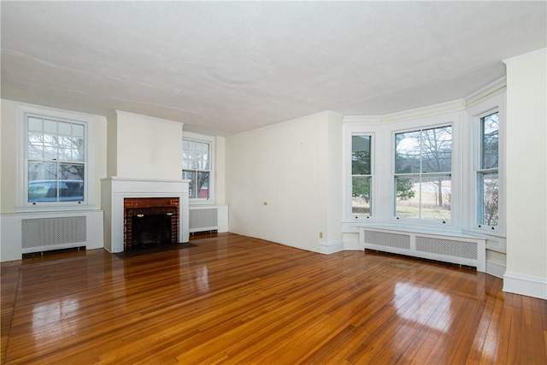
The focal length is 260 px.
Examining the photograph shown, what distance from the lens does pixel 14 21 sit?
2.33 meters

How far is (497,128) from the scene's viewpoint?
3.81 meters

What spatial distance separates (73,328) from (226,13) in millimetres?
2952

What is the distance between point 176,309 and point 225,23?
2713 millimetres

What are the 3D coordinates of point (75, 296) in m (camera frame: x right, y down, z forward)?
(-2.17, 1.25, 2.90)

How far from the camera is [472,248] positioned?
3.90 m

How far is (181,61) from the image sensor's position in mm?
3037

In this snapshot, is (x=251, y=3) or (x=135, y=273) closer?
(x=251, y=3)

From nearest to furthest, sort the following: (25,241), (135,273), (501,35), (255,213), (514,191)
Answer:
1. (501,35)
2. (514,191)
3. (135,273)
4. (25,241)
5. (255,213)

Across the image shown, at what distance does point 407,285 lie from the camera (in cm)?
328

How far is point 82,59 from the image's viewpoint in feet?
9.76

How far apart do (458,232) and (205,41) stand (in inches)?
180

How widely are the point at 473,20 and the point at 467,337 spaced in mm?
2663

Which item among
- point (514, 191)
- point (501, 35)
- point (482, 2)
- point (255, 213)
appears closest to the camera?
point (482, 2)

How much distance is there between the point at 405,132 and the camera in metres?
5.05

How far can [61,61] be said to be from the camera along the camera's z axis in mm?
3021

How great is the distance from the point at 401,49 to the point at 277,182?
358 cm

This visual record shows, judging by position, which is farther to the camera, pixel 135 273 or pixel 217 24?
pixel 135 273

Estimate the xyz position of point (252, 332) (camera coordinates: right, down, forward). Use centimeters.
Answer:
(-17, 124, 219)

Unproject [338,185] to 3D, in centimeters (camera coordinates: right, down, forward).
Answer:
(128, 7, 517)

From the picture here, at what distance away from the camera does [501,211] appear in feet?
11.5

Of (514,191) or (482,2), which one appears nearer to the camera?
(482,2)

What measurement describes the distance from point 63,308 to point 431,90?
5.25m
